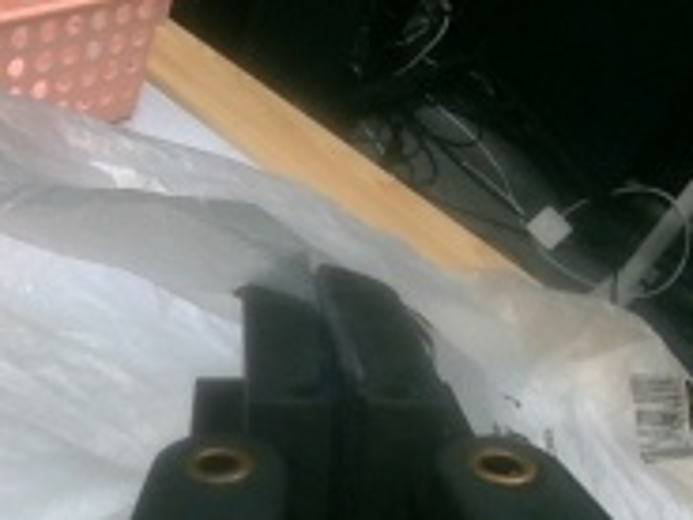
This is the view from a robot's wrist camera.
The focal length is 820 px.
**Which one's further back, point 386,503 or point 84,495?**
Point 84,495

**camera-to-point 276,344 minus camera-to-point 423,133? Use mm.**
Around -1914 mm

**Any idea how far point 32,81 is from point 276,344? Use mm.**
Around 320 mm

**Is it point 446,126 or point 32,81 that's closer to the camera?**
Point 32,81

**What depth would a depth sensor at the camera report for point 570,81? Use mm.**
Around 1816 mm

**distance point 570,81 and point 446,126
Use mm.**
Around 338 mm

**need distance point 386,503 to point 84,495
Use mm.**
Around 222 mm

